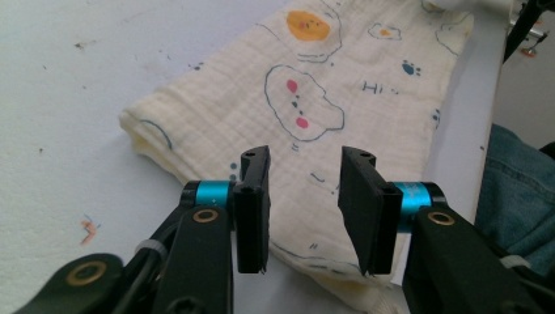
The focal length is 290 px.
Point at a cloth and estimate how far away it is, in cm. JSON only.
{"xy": [329, 81], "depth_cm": 20.0}
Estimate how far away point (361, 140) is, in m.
0.17
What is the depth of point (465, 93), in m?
0.22
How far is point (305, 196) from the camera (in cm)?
14.6
